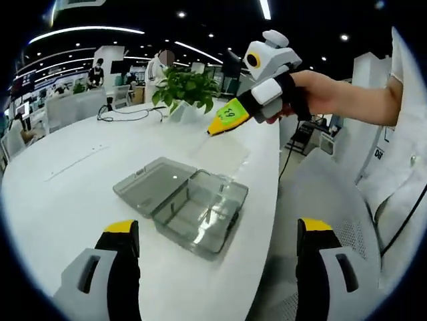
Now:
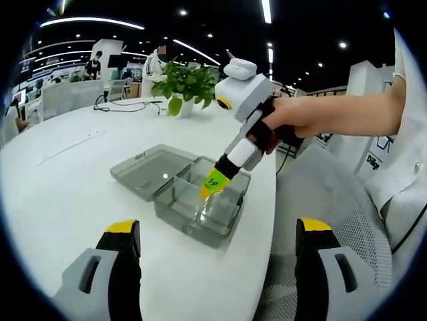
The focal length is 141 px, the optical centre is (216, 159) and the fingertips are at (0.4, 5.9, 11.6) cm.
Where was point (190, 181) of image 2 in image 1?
[188, 196]
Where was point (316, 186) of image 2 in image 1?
[318, 192]
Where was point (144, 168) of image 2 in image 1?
[145, 183]
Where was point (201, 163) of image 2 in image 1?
[199, 177]
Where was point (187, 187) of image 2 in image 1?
[185, 202]
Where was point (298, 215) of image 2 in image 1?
[299, 217]
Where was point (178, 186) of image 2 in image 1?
[177, 201]
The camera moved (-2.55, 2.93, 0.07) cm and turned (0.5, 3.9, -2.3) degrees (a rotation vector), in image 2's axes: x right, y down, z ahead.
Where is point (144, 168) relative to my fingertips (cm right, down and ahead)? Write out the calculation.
Match in image 1: (145, 183)
Lens distortion: too large to triangulate
Depth ≈ 25.0 cm
Right of the camera ≈ -14.2 cm
Down from the camera ≈ 1.7 cm
Offset = (right, down, depth) − fingertips = (-14.2, 1.7, 25.0) − (0.4, 5.9, 11.6) = (-14.6, -4.2, 13.4) cm
Is that point where the fingertips would close? no
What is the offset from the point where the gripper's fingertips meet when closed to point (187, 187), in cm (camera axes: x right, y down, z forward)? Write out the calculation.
Match in image 1: (185, 202)
Lens distortion: too large to triangulate
Depth ≈ 21.1 cm
Right of the camera ≈ -4.6 cm
Down from the camera ≈ 4.3 cm
Offset = (right, down, depth) − fingertips = (-4.6, 4.3, 21.1) − (0.4, 5.9, 11.6) = (-5.0, -1.6, 9.5) cm
Is that point where the fingertips would close? no
